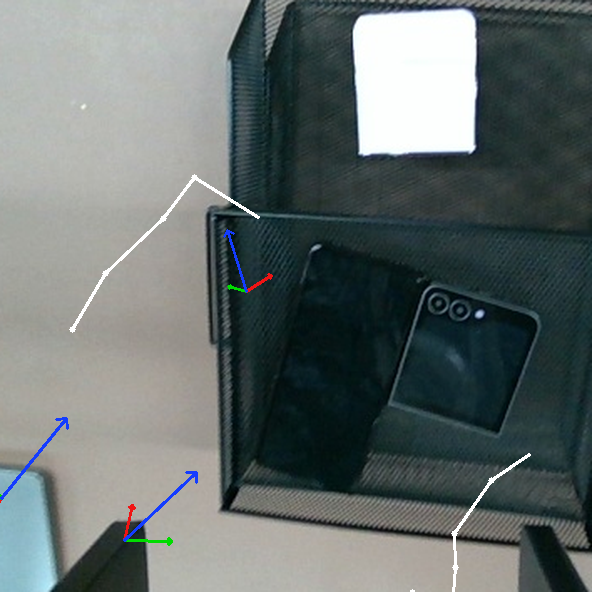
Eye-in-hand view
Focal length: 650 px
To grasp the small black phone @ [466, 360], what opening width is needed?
To grasp the small black phone @ [466, 360], the gripper must open about 2.8in.
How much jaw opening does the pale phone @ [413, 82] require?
For the pale phone @ [413, 82], the width is 3.0in.
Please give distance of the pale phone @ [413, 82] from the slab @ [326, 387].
A string stretched from the pale phone @ [413, 82] to the slab @ [326, 387] would measure 7.8in.
